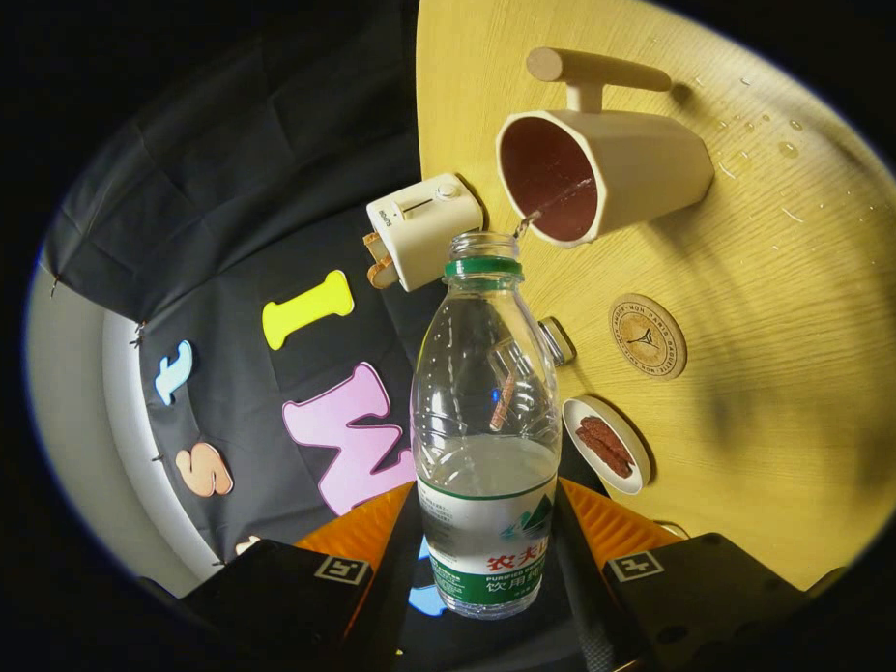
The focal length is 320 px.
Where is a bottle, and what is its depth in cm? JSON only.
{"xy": [485, 421], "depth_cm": 10.2}
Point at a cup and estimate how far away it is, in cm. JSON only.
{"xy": [604, 174], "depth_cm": 9.0}
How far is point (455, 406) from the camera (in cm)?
10.2
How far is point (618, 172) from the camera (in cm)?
9.2
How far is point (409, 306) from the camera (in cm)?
71.8
